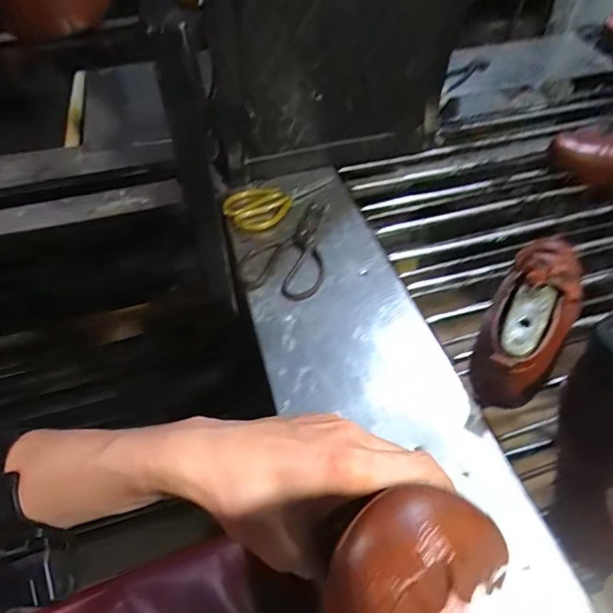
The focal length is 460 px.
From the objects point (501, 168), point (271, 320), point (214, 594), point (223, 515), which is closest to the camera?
point (223, 515)

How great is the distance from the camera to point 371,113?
2.567ft

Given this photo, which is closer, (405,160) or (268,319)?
(268,319)

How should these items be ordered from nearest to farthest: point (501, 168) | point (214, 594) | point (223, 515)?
1. point (223, 515)
2. point (214, 594)
3. point (501, 168)

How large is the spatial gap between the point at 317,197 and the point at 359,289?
21.6 centimetres

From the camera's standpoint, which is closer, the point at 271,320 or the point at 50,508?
the point at 50,508

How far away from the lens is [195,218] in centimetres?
61.2

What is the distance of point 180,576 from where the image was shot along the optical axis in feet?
1.548

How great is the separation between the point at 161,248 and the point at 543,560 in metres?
0.563

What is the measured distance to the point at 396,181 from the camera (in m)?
0.864

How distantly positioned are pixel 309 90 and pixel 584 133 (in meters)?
0.727

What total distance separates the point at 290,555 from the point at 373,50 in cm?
71.1

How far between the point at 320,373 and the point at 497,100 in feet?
2.915

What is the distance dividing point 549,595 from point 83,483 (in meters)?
0.378

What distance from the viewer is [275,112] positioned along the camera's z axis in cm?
68.5

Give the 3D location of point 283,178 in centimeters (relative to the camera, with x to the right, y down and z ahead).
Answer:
(-4.0, -22.4, 80.0)

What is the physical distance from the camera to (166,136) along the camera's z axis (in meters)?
0.784

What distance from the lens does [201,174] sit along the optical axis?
70.0 centimetres

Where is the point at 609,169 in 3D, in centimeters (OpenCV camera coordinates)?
(51.3, -23.2, 77.5)

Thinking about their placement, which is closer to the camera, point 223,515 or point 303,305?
point 223,515

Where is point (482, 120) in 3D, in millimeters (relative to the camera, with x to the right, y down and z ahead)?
(403, -427, 1047)

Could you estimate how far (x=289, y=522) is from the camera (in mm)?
266

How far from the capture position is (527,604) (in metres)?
0.377
